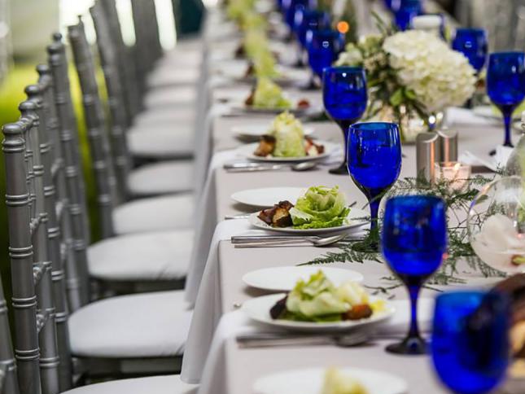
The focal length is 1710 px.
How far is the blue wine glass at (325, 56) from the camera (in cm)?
376.3
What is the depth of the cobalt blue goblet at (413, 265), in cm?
192.6
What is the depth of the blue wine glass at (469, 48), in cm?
358.8
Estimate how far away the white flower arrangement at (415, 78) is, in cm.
301.5
